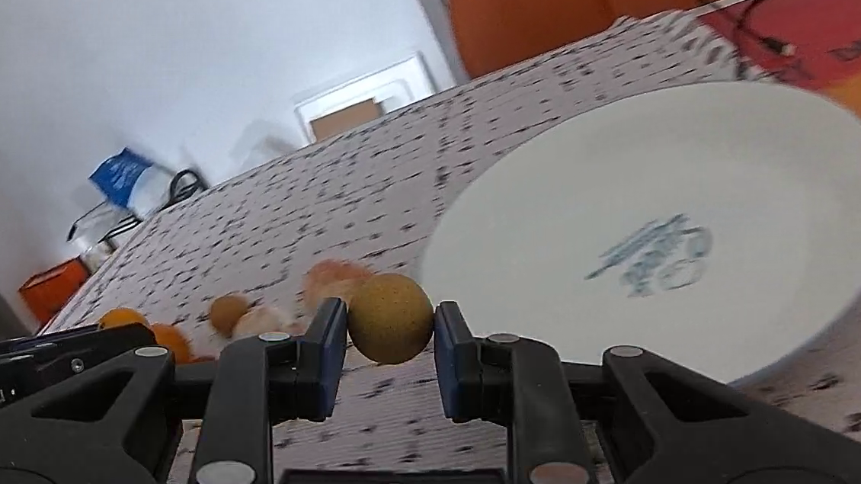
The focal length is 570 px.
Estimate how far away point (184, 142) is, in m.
2.030
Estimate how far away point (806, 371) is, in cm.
14.6
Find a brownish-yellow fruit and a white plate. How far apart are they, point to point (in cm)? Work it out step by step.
Brownish-yellow fruit: pixel (388, 311), depth ≈ 12.1 cm
White plate: pixel (710, 225), depth ≈ 22.7 cm
Difference across the image ≈ 14.3 cm
Depth difference = 22.7 − 12.1 = 10.6 cm
Straight-line distance = √(difference across the image² + depth difference²) = √(14.3² + 10.6²) = 17.8 cm
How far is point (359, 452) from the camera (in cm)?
21.2
